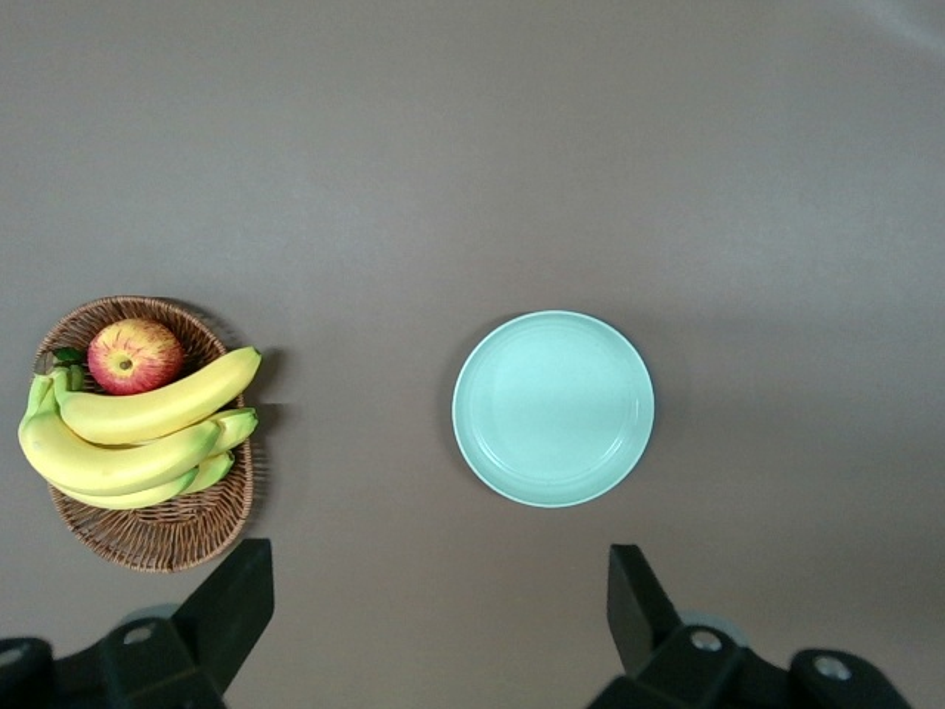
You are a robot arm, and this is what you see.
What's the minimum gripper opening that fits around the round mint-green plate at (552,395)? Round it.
around 20 cm

